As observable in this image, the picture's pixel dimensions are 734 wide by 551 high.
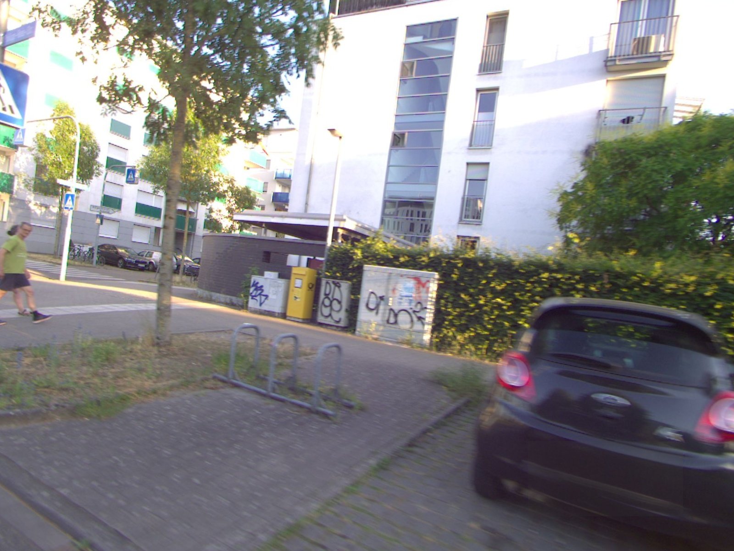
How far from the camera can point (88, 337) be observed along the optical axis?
20.2 feet

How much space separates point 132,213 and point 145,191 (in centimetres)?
219

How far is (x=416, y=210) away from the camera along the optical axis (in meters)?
23.4

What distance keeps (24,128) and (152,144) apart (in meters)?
2.47

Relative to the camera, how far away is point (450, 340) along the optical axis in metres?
9.19

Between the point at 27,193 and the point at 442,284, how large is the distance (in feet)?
105

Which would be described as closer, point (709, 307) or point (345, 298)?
point (709, 307)

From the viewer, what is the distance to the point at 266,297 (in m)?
11.7

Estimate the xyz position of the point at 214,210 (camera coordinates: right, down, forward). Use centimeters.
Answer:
(-1338, -547, 3921)

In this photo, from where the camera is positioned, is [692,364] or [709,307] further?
[709,307]

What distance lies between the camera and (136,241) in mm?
37430

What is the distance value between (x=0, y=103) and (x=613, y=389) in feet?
20.5

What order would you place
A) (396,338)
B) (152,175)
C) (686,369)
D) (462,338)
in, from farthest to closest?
(152,175) > (396,338) > (462,338) > (686,369)

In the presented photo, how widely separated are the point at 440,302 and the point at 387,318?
1.19m

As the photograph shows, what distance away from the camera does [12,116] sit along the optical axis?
15.9 ft

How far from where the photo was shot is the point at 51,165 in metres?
25.1

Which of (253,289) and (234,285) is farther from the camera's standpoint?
(234,285)

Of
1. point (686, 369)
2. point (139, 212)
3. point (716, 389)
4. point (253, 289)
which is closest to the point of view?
point (716, 389)

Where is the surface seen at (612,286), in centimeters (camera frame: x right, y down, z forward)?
(422, 19, 801)

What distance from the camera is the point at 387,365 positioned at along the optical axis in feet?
23.6

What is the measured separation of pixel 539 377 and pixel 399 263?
7147 millimetres

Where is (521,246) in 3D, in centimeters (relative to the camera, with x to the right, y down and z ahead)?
(558, -100, 1669)

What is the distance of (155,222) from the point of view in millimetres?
38846
